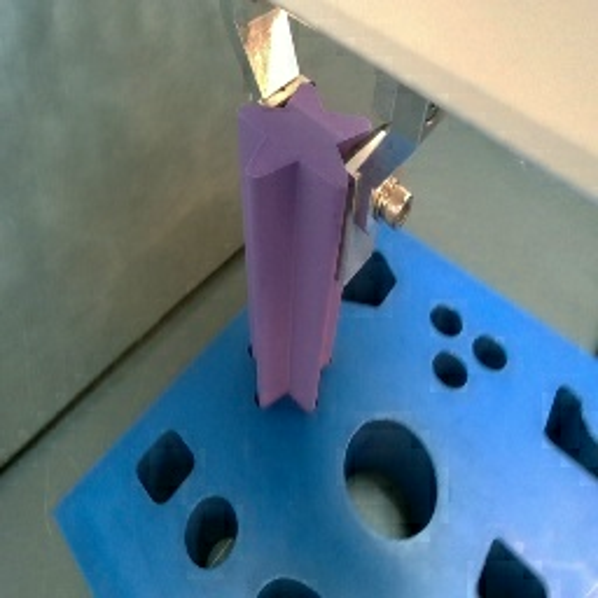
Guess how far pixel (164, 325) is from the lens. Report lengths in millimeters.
Roughly 279 mm.
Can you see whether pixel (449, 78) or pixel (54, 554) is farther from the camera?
Pixel (54, 554).
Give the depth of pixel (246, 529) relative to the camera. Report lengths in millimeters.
Roughly 158 mm.
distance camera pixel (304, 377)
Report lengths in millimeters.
Roughly 171 mm.
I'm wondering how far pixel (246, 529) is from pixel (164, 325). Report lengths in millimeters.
Roughly 156 mm.
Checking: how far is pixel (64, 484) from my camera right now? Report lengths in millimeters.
Roughly 217 mm.
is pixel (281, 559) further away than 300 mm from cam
Nope.
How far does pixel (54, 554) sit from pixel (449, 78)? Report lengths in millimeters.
Roughly 246 mm.
